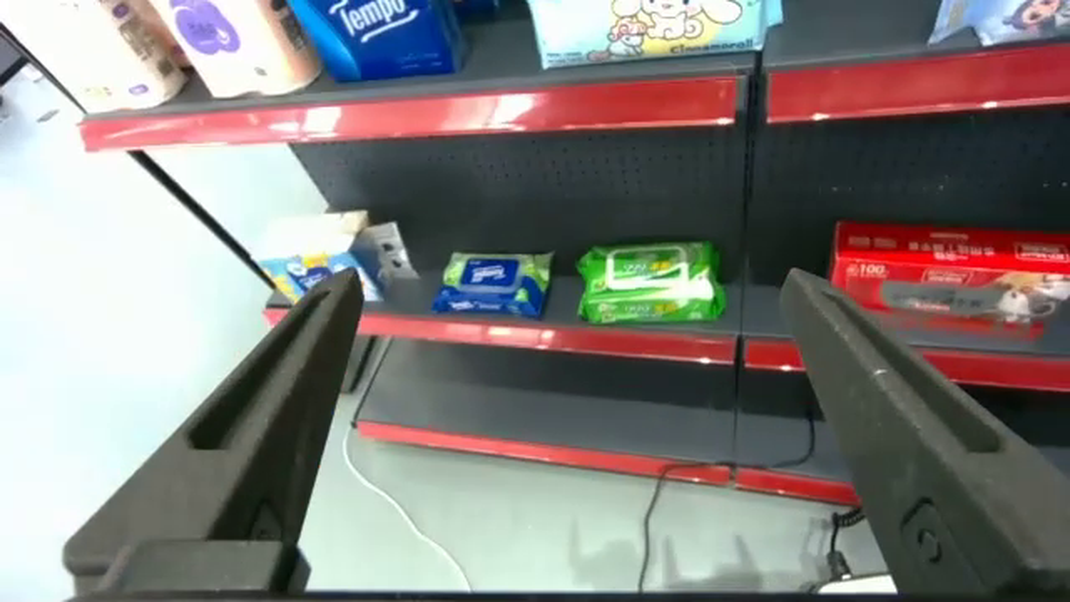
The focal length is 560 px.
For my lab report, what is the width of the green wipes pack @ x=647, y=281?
0.111 m

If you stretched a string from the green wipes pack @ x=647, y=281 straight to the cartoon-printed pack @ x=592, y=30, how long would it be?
0.363 m

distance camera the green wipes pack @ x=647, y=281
0.774 m

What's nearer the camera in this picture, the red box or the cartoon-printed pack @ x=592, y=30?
the cartoon-printed pack

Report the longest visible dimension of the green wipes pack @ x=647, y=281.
0.174 m

